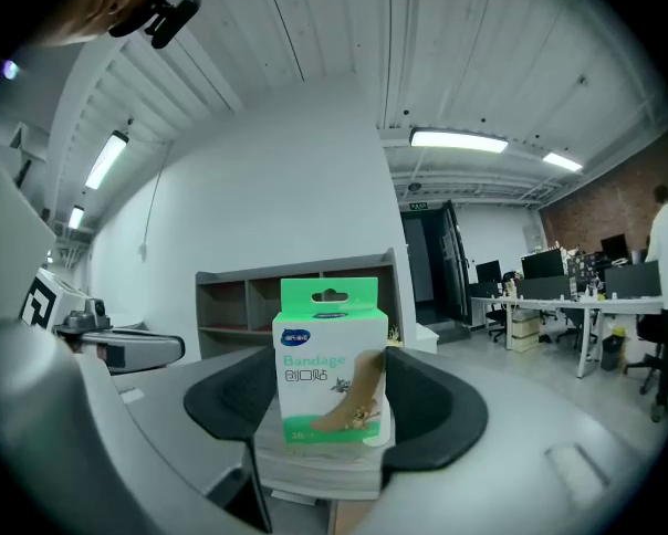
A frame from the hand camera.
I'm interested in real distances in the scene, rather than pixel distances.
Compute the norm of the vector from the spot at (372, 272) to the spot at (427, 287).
323.2 centimeters
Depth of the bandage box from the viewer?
8.4 centimeters
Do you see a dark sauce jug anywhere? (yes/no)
no
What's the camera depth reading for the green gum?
This photo doesn't show any green gum.
